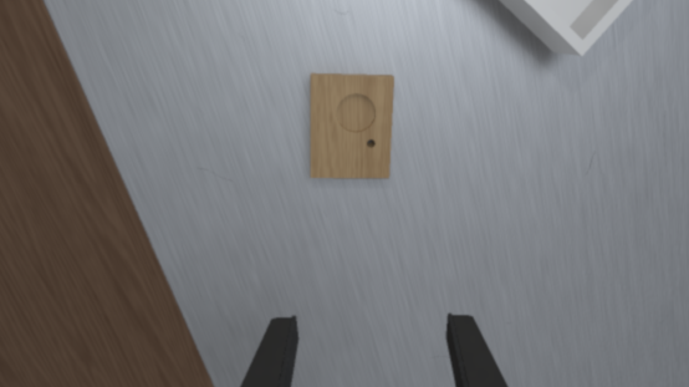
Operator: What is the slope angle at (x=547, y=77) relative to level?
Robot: approximately 0 deg
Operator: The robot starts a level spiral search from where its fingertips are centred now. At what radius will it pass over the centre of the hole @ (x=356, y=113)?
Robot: approximately 37 millimetres
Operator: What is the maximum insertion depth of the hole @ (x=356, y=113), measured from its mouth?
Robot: approximately 4 millimetres
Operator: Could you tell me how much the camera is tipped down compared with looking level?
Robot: approximately 69 deg
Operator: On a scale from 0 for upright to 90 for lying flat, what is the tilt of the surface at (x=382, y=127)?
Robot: approximately 90 deg
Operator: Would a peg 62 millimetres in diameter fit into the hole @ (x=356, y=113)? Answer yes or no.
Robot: no
